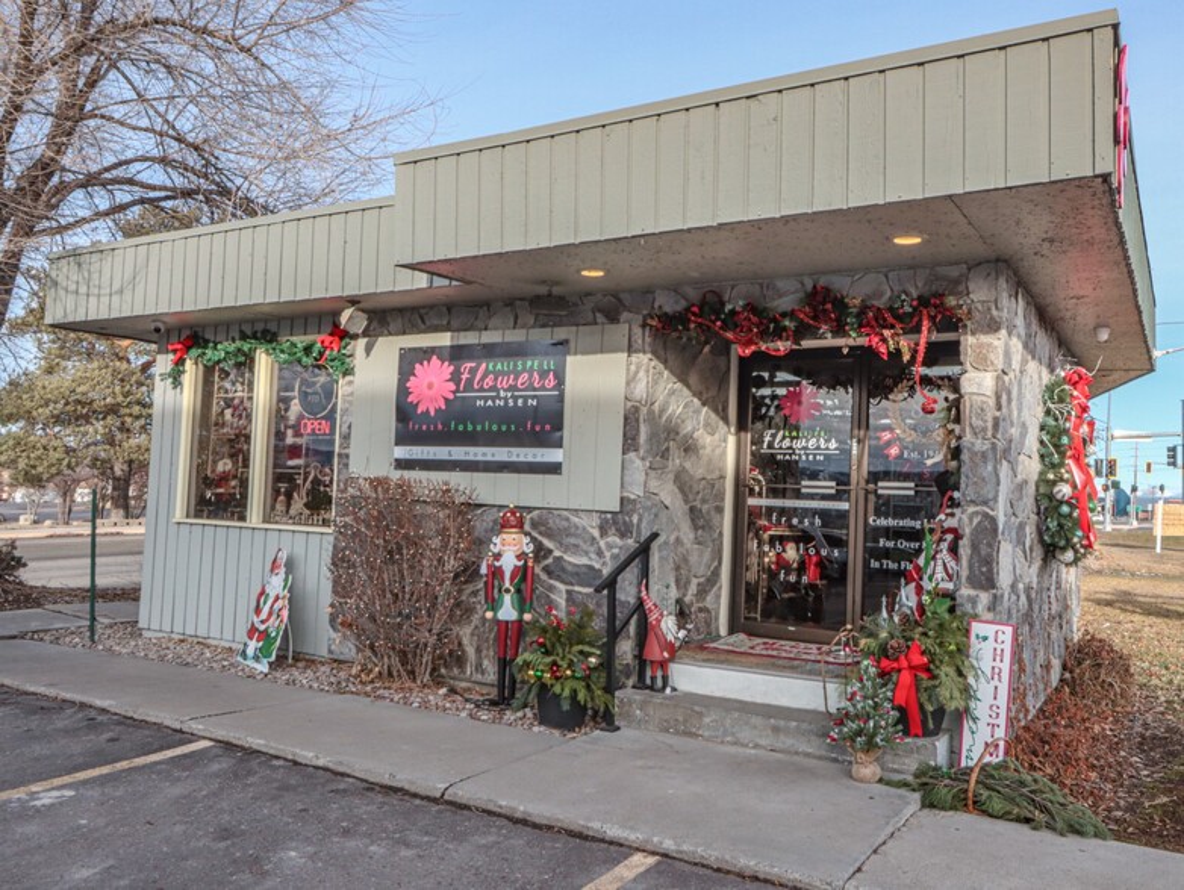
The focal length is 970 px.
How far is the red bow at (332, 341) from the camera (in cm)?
810.9
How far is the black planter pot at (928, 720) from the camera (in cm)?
509.8
